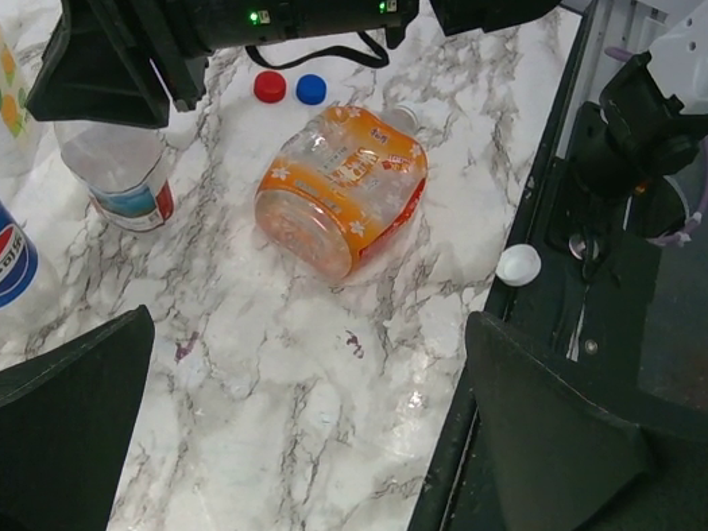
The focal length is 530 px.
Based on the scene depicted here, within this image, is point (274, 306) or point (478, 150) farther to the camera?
point (478, 150)

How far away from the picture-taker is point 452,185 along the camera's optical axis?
1.709ft

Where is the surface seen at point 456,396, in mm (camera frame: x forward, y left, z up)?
(435, -83, -107)

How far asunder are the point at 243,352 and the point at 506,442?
1.050ft

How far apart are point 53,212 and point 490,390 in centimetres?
41.8

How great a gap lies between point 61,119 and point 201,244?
0.176 meters

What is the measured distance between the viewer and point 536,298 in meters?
0.487

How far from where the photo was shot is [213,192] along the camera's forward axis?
0.465 meters

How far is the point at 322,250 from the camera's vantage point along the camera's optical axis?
0.414m

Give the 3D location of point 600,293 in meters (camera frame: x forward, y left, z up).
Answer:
(0.502, -0.230, -0.026)

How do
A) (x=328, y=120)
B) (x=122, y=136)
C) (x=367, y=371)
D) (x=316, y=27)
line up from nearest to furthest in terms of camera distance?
(x=316, y=27) < (x=122, y=136) < (x=367, y=371) < (x=328, y=120)

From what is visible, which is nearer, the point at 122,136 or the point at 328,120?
the point at 122,136

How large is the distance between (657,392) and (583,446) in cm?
45.7

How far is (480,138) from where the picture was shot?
0.553 m

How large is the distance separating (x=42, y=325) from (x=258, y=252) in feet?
0.574

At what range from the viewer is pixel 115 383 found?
0.399 feet

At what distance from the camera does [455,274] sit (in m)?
0.481

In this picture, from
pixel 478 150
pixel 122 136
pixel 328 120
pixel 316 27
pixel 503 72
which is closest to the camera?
pixel 316 27

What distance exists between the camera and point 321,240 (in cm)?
40.6

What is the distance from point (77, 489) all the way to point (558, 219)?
50.0cm

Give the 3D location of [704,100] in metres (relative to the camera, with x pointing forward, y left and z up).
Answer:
(0.400, -0.262, 0.124)

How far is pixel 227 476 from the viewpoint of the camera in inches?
14.83

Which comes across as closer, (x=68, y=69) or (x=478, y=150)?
(x=68, y=69)
